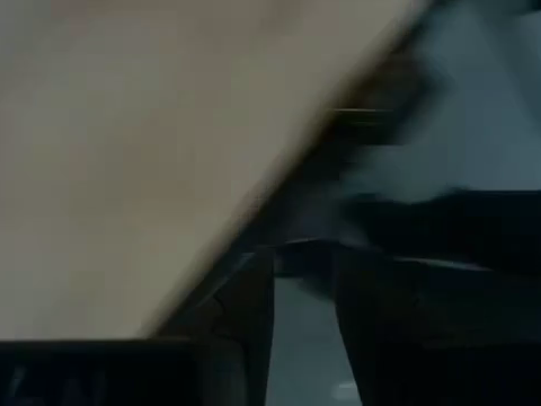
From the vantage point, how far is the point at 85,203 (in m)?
0.195

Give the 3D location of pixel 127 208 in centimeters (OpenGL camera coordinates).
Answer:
(-8.0, -0.3, -20.3)

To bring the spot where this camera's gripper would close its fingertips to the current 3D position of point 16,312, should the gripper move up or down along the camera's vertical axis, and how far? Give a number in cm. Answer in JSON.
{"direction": "down", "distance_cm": 3.9}

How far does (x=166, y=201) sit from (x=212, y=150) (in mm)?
40

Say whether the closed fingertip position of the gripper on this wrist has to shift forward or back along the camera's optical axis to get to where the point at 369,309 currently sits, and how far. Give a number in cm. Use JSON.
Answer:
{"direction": "back", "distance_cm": 3.4}

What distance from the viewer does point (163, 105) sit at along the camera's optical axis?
0.201 meters

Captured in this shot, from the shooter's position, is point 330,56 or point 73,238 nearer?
point 73,238

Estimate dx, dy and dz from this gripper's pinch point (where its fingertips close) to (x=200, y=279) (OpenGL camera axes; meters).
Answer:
(-0.053, -0.027, -0.115)

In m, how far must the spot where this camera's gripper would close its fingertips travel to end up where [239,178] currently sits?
0.122

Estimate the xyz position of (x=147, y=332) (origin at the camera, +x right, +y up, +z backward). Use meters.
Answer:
(-0.075, -0.078, -0.219)

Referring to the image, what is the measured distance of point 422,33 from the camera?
0.830ft

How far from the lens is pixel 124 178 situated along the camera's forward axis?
20.0 centimetres

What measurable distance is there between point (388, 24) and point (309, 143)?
0.097 meters

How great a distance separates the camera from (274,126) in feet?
0.740

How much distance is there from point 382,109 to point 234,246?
0.118 meters

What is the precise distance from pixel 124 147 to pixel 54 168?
3.6cm

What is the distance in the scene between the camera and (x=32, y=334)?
196mm

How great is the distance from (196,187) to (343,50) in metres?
0.127

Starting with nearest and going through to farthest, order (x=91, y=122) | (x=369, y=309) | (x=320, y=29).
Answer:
(x=369, y=309) → (x=91, y=122) → (x=320, y=29)

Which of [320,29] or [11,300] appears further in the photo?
[320,29]

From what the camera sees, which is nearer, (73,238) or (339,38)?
(73,238)

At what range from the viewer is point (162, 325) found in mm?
221

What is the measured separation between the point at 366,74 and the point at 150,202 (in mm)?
155

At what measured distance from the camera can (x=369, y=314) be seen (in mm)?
75

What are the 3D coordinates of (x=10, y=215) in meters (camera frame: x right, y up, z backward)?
(-0.132, -0.007, -0.184)

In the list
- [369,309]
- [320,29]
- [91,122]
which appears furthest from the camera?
[320,29]

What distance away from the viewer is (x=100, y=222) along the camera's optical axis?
7.85 inches
